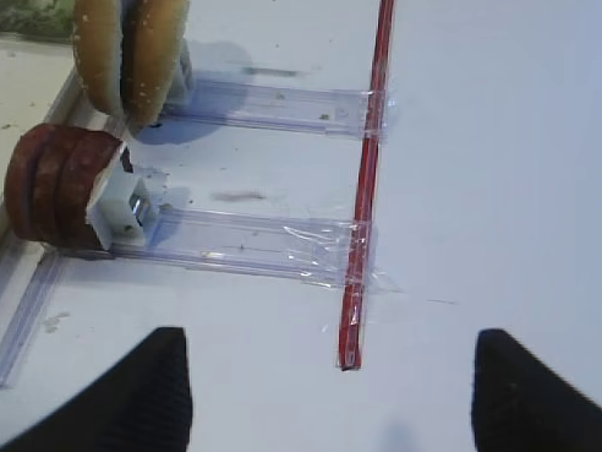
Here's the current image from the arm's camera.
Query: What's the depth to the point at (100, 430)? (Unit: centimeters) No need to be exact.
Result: 8 centimeters
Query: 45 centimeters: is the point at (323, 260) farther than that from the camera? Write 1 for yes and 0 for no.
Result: 0
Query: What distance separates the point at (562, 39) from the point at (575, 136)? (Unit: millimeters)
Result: 98 millimeters
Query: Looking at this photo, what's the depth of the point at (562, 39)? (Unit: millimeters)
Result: 430 millimeters
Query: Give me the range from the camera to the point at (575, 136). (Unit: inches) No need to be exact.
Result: 15 inches
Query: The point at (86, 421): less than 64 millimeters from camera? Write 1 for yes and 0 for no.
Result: 0
